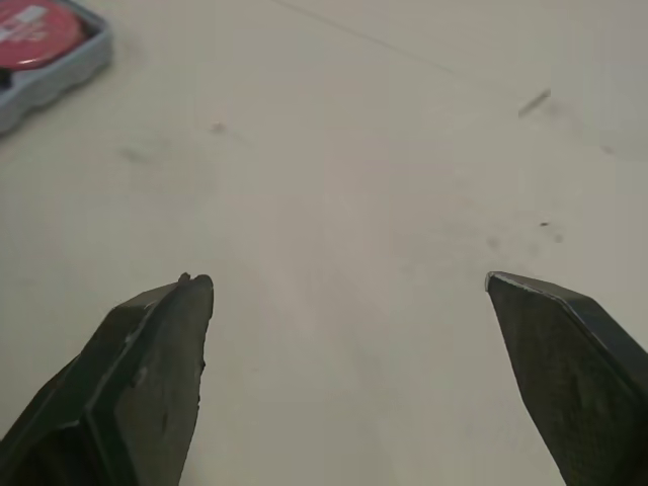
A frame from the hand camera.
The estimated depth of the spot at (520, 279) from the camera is 8.9cm.
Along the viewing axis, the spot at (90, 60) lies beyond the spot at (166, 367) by 16.5cm.
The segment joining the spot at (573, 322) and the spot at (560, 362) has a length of 0.9cm.
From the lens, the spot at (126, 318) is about 6.7cm away.
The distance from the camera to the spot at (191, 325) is 8.5cm.
